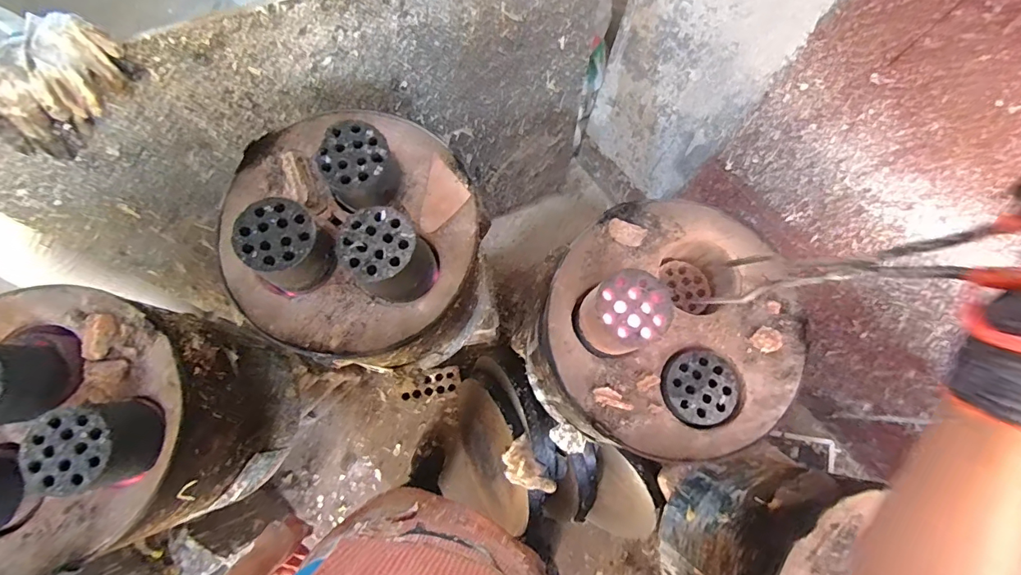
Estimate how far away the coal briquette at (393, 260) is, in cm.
61.7
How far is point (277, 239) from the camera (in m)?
0.575
